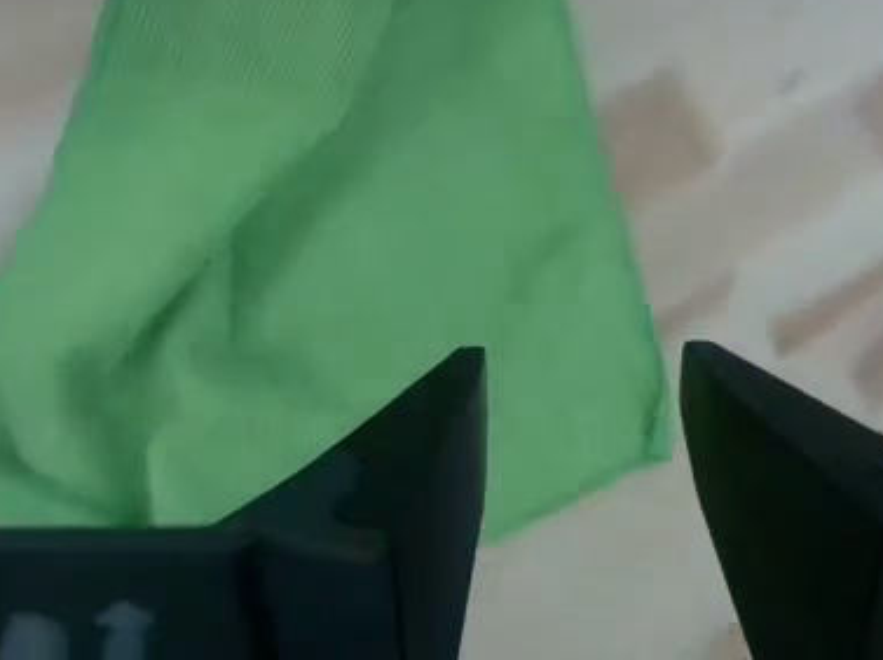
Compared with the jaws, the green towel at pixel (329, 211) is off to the left.
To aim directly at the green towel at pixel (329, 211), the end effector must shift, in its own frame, down.
